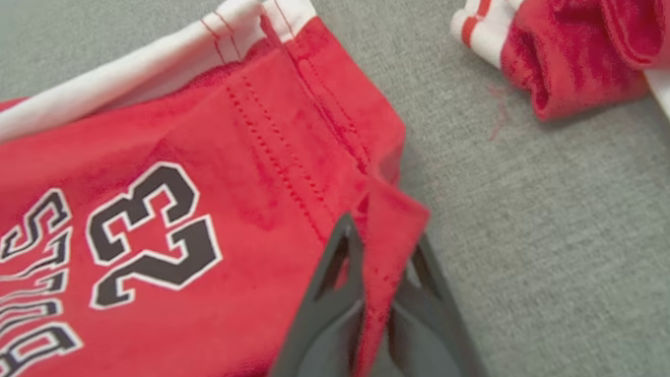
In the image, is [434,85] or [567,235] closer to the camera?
[567,235]

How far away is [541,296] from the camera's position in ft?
0.368

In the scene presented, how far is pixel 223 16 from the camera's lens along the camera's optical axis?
15.2cm

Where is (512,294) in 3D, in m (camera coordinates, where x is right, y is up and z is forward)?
(0.041, -0.024, 0.114)

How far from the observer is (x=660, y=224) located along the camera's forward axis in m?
0.113

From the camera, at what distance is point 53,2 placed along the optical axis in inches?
10.69

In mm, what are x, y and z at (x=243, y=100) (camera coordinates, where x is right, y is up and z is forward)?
(-24, 23, 130)

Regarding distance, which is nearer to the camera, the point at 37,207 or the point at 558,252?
the point at 558,252

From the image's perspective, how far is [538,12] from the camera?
0.424ft

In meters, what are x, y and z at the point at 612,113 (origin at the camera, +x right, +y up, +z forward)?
(0.074, 0.020, 0.130)

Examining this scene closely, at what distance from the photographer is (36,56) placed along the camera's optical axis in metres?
0.234

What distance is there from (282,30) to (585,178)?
0.096 metres

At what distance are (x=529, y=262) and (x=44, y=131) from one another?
0.463 feet

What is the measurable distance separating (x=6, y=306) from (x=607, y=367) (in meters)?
0.135

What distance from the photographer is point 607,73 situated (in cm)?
12.6

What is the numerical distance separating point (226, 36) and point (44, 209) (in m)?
0.071

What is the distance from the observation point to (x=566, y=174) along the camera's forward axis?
4.91 inches

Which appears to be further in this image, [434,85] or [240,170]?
[434,85]

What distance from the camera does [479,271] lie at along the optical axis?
118mm

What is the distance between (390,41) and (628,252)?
0.099 metres

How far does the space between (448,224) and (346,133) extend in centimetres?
3.5
